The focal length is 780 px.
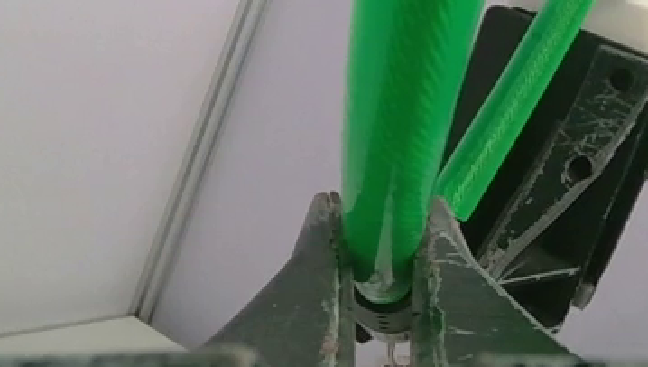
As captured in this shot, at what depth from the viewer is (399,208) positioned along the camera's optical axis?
10.1 cm

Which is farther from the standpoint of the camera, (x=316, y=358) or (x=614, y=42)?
(x=614, y=42)

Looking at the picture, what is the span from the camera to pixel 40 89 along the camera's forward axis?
2.906ft

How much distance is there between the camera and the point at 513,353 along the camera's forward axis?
7.9cm

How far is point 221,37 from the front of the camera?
1098mm

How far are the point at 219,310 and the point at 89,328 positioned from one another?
0.172 meters

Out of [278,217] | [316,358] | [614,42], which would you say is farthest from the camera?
[278,217]

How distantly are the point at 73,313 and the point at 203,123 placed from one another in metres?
0.305

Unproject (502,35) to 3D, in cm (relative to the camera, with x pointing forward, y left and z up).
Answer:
(26.1, -6.2, 5.1)

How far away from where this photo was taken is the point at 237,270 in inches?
44.00

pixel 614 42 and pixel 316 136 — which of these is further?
pixel 316 136

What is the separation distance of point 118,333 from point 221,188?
0.772ft

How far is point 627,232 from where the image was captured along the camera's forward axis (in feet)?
2.835

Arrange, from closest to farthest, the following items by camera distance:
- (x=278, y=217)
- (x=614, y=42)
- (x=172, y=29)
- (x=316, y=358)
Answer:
(x=316, y=358) < (x=614, y=42) < (x=172, y=29) < (x=278, y=217)

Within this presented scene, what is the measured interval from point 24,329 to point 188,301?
22.7cm

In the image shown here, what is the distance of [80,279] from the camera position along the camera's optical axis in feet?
3.464

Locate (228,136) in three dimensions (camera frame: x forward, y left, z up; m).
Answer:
(1.135, 0.135, 0.070)

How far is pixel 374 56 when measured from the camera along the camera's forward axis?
0.083 m

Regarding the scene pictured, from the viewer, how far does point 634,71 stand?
245 millimetres

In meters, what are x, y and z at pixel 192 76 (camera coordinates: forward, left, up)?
(1.079, 0.178, 0.148)

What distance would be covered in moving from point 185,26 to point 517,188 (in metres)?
0.843

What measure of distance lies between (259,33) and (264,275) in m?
0.342
